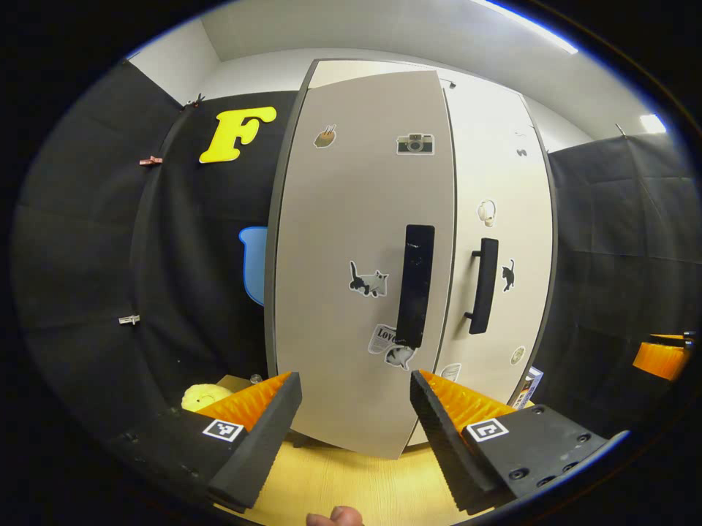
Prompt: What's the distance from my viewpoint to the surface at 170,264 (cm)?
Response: 68 centimetres

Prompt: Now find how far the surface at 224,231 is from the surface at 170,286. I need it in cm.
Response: 32 centimetres

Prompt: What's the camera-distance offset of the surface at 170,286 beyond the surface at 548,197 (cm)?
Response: 39 centimetres

